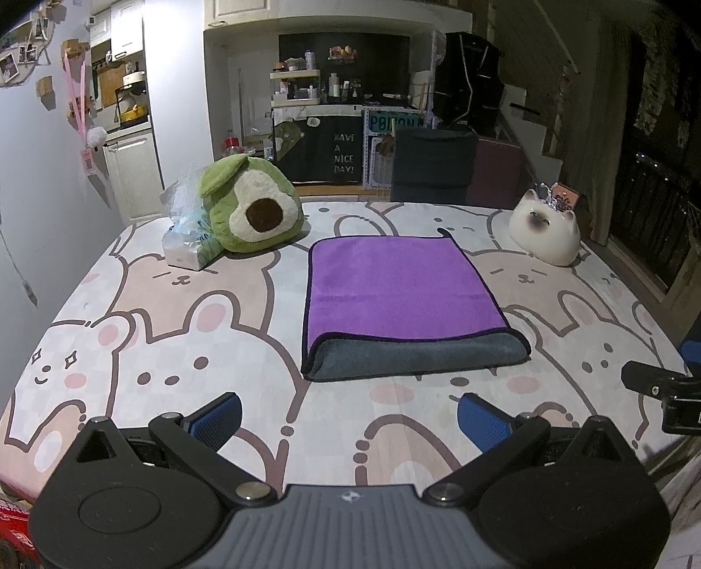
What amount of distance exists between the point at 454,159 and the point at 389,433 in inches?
51.98

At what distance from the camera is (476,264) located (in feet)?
1.90

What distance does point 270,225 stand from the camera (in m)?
0.56

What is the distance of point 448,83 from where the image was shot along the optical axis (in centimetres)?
161.8

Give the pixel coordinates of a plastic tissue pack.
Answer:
[189, 236]

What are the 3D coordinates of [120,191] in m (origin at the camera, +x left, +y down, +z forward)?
(1.811, -1.019, 1.980)

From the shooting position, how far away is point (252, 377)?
1.245ft

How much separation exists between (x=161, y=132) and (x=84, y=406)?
7.262 feet

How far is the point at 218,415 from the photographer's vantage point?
0.12 metres

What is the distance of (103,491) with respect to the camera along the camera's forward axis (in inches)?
1.88

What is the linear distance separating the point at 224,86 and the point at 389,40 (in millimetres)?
1268

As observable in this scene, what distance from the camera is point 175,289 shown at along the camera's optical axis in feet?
1.66

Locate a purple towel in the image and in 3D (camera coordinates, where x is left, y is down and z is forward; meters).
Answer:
(394, 288), at (-0.071, -0.049, 0.505)

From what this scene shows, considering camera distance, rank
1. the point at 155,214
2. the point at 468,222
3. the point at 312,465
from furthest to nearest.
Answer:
the point at 155,214, the point at 468,222, the point at 312,465

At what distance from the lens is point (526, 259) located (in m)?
0.61

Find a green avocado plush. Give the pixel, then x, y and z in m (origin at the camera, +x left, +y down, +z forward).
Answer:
(252, 205), at (0.172, -0.204, 0.541)

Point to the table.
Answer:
[175,350]

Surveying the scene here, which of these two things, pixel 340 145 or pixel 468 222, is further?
pixel 340 145

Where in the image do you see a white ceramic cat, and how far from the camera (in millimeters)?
(546, 228), 567 millimeters

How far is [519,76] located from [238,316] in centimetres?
244.2

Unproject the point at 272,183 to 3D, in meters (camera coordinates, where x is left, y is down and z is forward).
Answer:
(0.142, -0.255, 0.561)

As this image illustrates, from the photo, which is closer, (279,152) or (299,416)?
(299,416)
